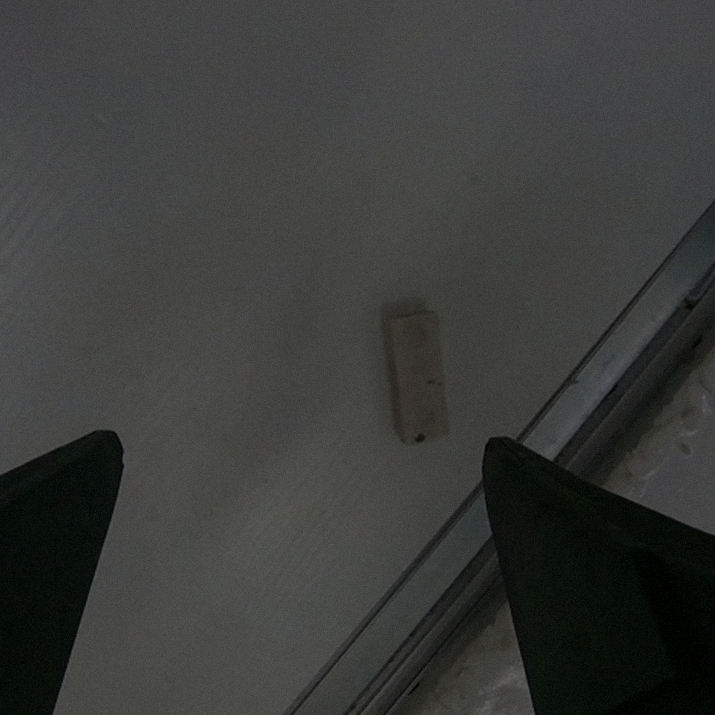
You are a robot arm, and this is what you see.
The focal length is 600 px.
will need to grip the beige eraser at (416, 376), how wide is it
2 cm
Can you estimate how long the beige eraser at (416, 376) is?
6 cm
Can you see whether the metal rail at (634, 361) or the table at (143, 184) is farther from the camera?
the metal rail
